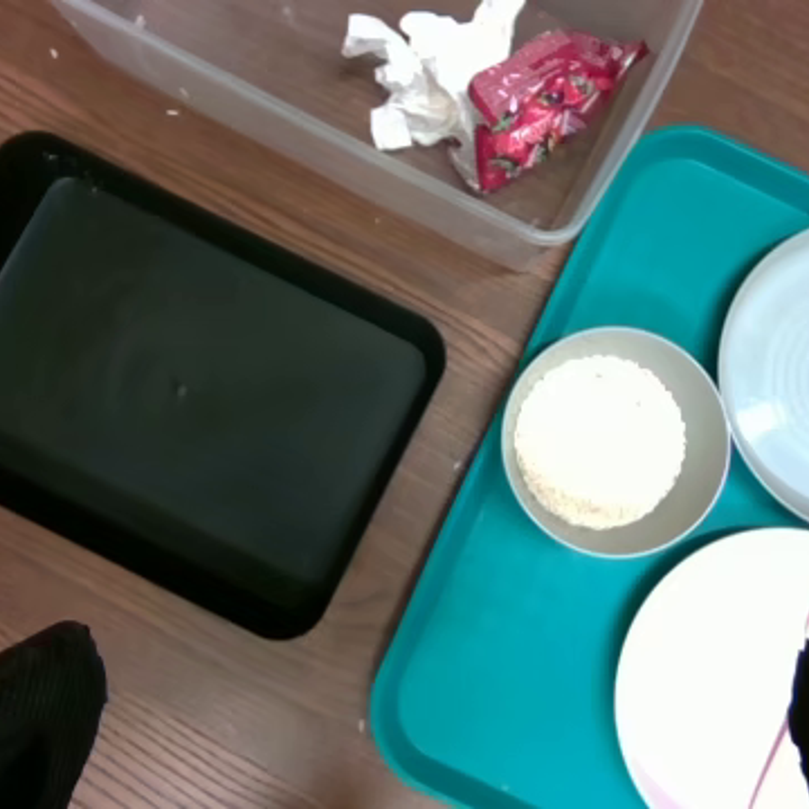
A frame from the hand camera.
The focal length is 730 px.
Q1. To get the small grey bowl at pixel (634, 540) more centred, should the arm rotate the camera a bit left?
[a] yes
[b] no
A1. b

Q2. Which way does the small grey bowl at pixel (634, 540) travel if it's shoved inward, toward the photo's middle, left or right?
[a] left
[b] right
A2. a

